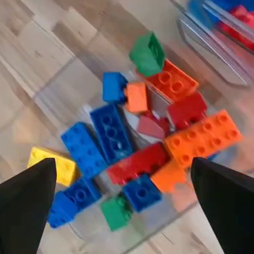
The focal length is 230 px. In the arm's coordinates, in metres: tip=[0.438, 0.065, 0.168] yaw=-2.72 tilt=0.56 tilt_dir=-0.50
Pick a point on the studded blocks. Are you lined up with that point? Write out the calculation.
Studded blocks: pixel (113, 137)
Where the gripper would land: (162, 156)
Error right in the image ≈ -0.052 m
Error up in the image ≈ 0.020 m
Image right, in the arm's axes = (cos(yaw), sin(yaw)) = (cos(-2.72), sin(-2.72)) = (-0.912, -0.409)
Image up, in the arm's axes = (-sin(yaw), cos(yaw)) = (0.409, -0.912)
Move = error right × image right + error up × image up = -0.052 × (-0.912, -0.409) + 0.020 × (0.409, -0.912) = (0.056, 0.003) m
Goal = tip + move = (0.438, 0.065) + (0.056, 0.003) = (0.494, 0.068) m
Distance to move = √(0.056² + 0.003²) = 0.056 m
Lined up (within 0.02 m)? 0.056 ≥ 0.02, so no
